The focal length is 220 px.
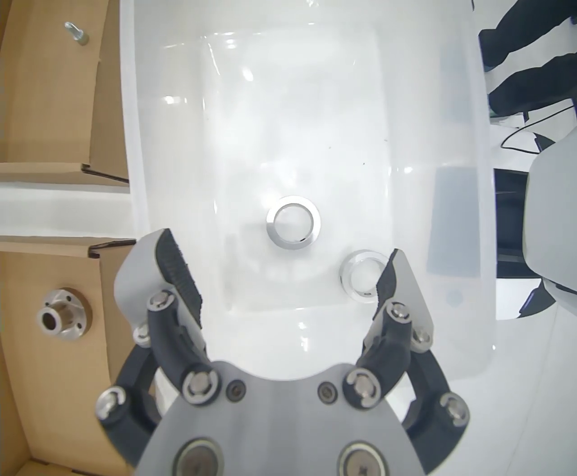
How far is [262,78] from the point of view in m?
0.20

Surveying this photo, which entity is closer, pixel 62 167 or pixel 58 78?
pixel 62 167

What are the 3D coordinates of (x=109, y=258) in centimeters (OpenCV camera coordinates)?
(-12.9, 1.3, 15.6)

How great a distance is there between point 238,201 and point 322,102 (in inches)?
4.83

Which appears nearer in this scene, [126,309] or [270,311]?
[126,309]

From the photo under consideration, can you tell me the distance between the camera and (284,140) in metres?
0.20

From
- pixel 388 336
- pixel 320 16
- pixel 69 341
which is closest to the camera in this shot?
pixel 388 336

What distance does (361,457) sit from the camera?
0.147 ft

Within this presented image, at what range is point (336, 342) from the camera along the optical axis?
21.7cm

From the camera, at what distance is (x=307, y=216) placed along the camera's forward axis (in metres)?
0.21

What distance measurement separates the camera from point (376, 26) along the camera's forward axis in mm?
193

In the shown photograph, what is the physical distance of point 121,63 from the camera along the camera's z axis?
107mm

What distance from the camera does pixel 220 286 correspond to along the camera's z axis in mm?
213

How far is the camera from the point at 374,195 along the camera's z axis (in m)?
0.21

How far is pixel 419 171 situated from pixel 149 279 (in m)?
0.24

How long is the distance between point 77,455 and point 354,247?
41.4 cm

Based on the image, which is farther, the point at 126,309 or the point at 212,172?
the point at 212,172

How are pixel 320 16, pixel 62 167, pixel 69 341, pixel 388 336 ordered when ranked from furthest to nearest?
1. pixel 69 341
2. pixel 320 16
3. pixel 62 167
4. pixel 388 336

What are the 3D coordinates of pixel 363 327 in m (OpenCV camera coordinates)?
(0.083, 0.087, 0.215)

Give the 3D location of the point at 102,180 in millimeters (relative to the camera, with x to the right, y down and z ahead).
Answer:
(-147, -49, 169)

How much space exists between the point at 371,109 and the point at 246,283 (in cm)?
20.6

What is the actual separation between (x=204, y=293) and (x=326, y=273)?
12.1 cm

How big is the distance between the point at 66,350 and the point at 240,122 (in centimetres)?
30.3
